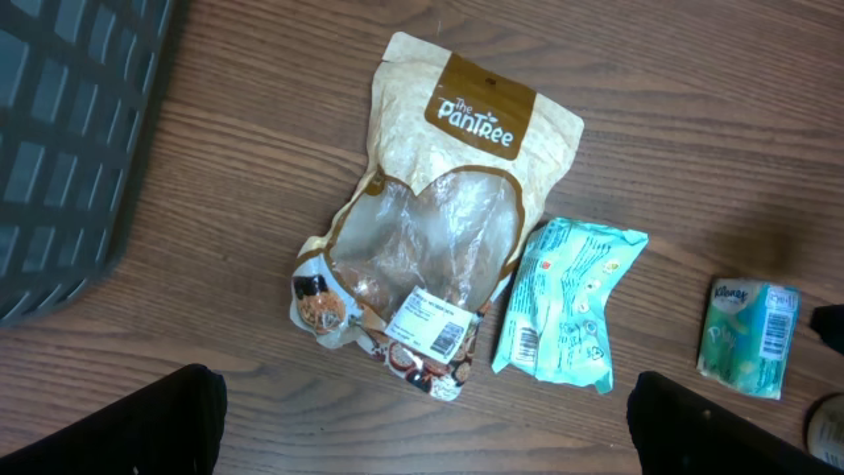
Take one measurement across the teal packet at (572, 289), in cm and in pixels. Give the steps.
Actual size ≈ 11.2 cm
Edges: (551, 381), (588, 224)
Size in pixels = √((588 − 551)² + (381 − 224)²) = 161 px
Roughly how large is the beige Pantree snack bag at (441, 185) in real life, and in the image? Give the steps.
Actual size ≈ 20.9 cm
Edges: (365, 348), (493, 75)
Size in pixels = √((493 − 365)² + (348 − 75)²) = 302 px
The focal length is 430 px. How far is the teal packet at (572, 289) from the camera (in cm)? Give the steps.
Depth = focal length × actual size ÷ size in pixels = 430 × 11.2 ÷ 161 = 29.9 cm
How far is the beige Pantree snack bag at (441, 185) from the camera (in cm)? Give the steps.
Depth = focal length × actual size ÷ size in pixels = 430 × 20.9 ÷ 302 = 29.8 cm
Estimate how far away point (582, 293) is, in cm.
29.5
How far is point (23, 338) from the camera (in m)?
0.288
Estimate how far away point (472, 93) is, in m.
0.294
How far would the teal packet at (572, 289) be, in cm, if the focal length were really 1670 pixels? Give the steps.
Depth = focal length × actual size ÷ size in pixels = 1670 × 11.2 ÷ 161 = 116.2 cm
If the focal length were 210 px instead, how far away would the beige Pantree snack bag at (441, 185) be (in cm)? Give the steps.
Depth = focal length × actual size ÷ size in pixels = 210 × 20.9 ÷ 302 = 14.5 cm
